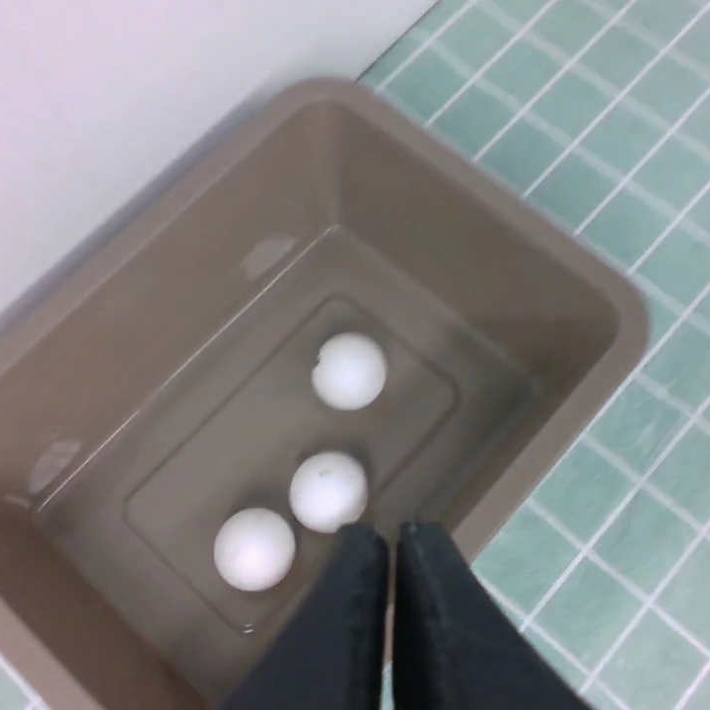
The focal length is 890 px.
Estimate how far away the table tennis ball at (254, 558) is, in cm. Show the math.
Actual size: about 4.0 cm
Opposite edges: (254, 508), (254, 591)
Size in pixels = 591 - 508 = 83 px
Distance from the camera = focal length * actual size / size in pixels = 890 * 4.0 / 83 = 42.9 cm
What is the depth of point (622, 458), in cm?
47.7
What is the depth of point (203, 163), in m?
0.438
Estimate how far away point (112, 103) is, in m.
0.401
